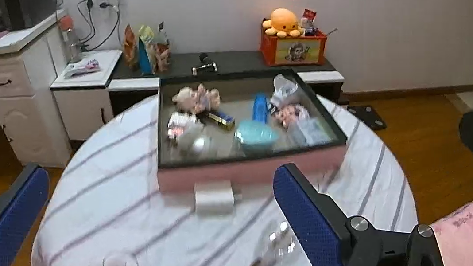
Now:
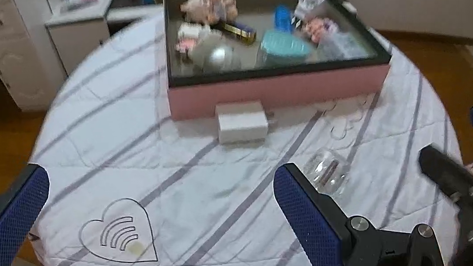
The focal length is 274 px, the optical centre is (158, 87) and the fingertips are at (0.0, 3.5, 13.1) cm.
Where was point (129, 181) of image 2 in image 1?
[124, 237]
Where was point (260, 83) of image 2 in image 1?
[232, 166]
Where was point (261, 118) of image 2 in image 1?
[229, 195]
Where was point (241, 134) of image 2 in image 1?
[212, 207]
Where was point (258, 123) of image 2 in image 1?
[226, 198]
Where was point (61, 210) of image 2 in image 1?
[70, 257]
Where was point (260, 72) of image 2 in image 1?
[232, 159]
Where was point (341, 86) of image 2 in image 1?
[301, 167]
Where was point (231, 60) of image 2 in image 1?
[209, 148]
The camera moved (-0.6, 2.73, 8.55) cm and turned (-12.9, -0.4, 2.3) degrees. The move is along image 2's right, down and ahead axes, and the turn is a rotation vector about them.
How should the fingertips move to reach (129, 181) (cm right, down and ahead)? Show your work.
In image 1: (124, 237)
Lens distortion: too large to triangulate
Depth by eye ~ 24.7 cm
Right of the camera ~ -2.7 cm
Down from the camera ~ 8.9 cm
From the fingertips = (right, down, depth) - fingertips = (-2.7, 8.9, 24.7) - (0.0, 3.5, 13.1) = (-2.7, 5.4, 11.6) cm
Between the fingers? no
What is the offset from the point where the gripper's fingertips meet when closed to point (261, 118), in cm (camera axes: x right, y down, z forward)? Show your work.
In image 1: (229, 195)
Lens distortion: large, but it mostly cancels out here
With the camera's turn undone = (229, 195) rotated by (12.9, 0.4, -2.3) degrees = (230, 126)
Shift in x = 230 - 261 = -31 px
Pixels from centre = 230 - 158 = 72 px
Depth = (focal length * move right - pixels from centre * move ahead) / shift = (274 * (-0.6) - 72 * 8.55) / (-31) = (-164.4 - 615.6) / (-31) = -780 / (-31) = 25.2 cm
Right of the camera ~ 10.0 cm
Down from the camera ~ 3.1 cm
From the fingertips = (right, down, depth) - fingertips = (10.0, 3.1, 25.2) - (0.0, 3.5, 13.1) = (10.0, -0.4, 12.1) cm
Between the fingers? no
